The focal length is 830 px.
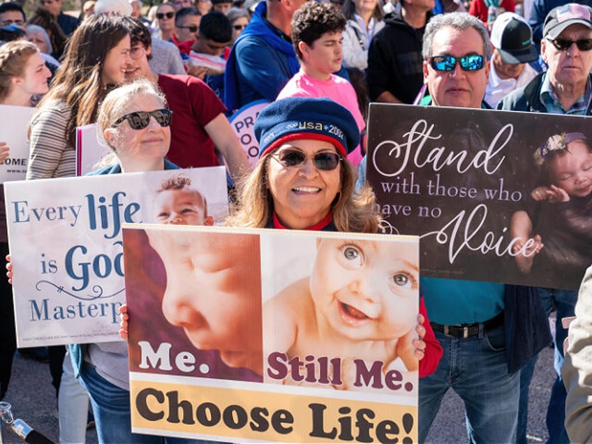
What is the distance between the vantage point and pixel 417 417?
2201 mm

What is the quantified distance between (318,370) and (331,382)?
0.05 metres

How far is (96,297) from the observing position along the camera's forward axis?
2.87 metres

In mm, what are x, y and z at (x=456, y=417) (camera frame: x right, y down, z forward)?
(888, 1077, 4586)

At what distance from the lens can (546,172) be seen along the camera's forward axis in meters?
2.66

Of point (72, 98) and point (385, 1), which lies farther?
point (385, 1)

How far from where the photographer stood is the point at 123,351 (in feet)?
9.53

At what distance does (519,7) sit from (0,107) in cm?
1262

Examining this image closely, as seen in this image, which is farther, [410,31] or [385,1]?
[385,1]

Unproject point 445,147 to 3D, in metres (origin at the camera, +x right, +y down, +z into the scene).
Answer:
(0.49, -0.24, 2.71)

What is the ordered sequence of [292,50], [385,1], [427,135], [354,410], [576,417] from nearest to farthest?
[576,417] → [354,410] → [427,135] → [292,50] → [385,1]

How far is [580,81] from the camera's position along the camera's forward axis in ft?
12.5

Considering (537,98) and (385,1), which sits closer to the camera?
(537,98)

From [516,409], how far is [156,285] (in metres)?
1.42

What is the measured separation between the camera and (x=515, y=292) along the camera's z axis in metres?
2.88

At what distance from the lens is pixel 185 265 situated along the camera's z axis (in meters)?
2.32

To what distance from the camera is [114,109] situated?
3.08 meters

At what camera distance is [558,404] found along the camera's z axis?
3756 millimetres

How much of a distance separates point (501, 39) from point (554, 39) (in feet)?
5.10

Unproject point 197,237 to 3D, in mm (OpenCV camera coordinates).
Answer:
(-274, 42, 2303)

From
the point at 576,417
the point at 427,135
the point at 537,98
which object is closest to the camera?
the point at 576,417

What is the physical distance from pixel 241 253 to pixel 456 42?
4.26ft

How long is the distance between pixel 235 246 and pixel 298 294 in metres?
0.22
